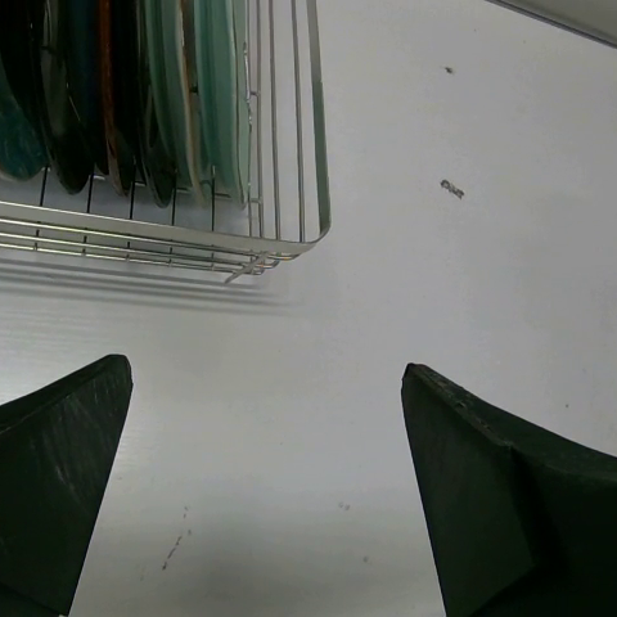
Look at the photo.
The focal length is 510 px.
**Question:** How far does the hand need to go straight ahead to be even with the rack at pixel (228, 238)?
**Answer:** 144 millimetres

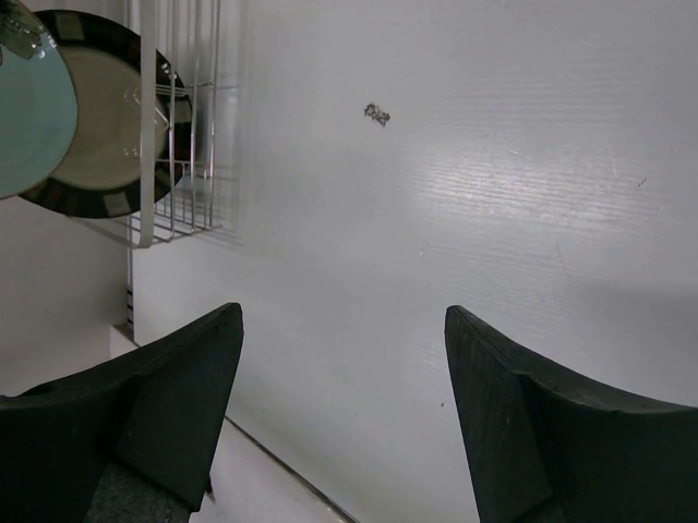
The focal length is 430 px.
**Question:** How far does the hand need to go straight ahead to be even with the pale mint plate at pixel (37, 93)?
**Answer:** 270 millimetres

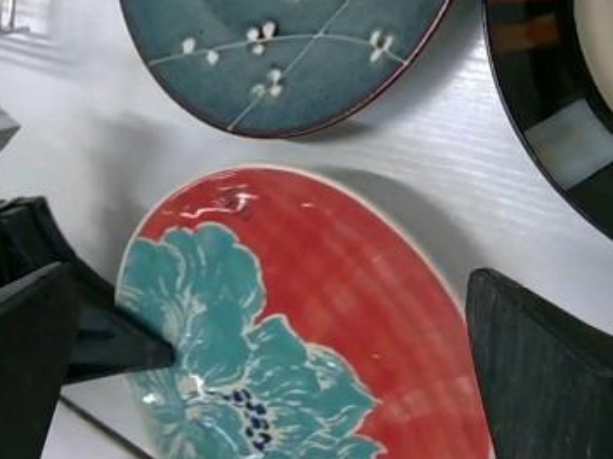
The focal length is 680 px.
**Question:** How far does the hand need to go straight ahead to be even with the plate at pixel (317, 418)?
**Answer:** 54 millimetres

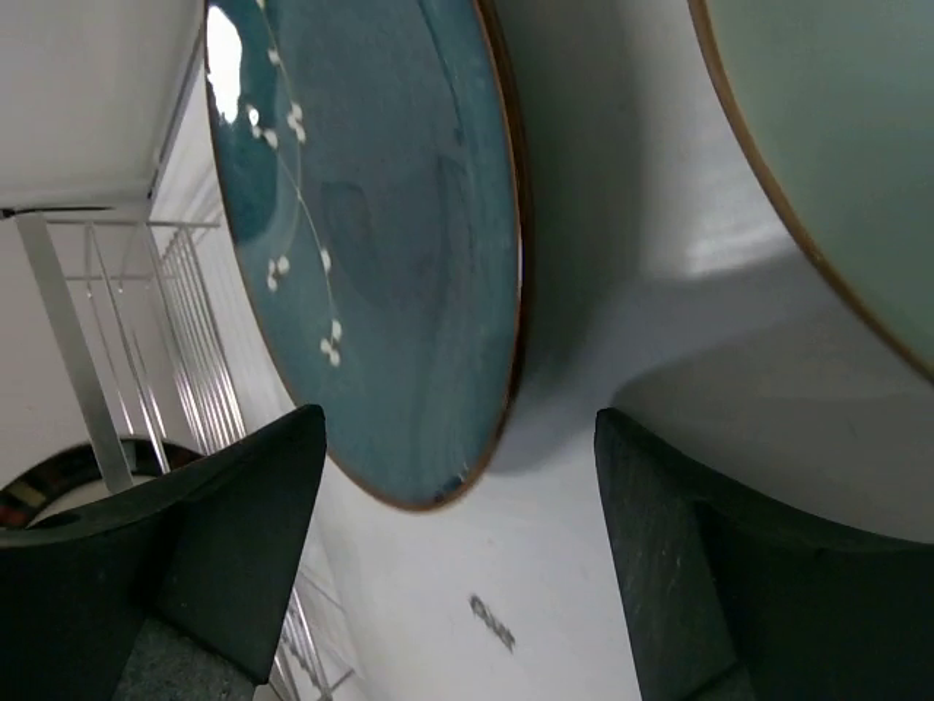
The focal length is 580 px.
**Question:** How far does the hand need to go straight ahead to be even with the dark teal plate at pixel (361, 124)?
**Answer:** 101 millimetres

